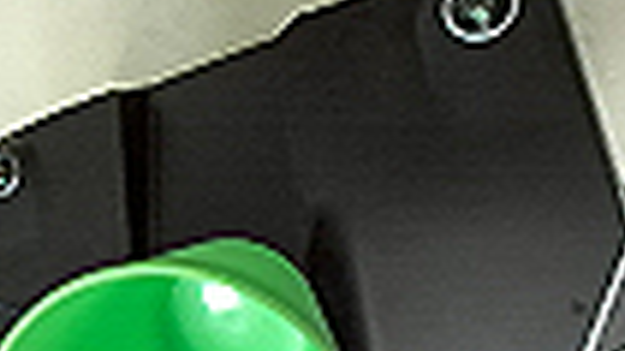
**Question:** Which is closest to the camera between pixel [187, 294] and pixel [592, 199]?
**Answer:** pixel [187, 294]

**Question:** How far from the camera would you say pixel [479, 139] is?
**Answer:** 42.4cm

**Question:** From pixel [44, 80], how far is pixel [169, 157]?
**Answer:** 53.8cm

